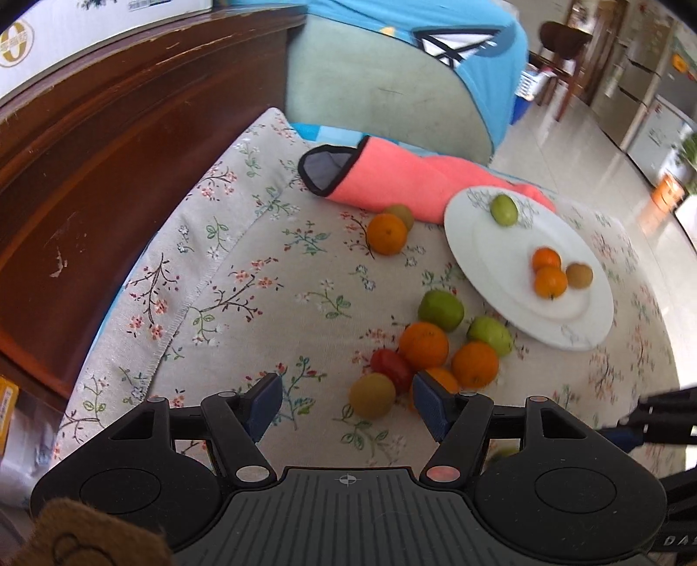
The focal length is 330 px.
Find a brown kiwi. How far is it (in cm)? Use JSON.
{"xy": [579, 276], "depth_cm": 25.8}
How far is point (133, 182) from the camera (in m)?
0.179
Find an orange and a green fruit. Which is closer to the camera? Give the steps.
Orange: at (386, 232), depth: about 25.3 cm
Green fruit: at (441, 309), depth: about 21.5 cm
Comparison: 21.5 < 25.3
Answer: green fruit
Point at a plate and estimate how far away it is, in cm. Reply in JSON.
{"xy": [492, 254], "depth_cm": 28.0}
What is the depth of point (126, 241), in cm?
19.1
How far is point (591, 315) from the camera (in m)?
0.249
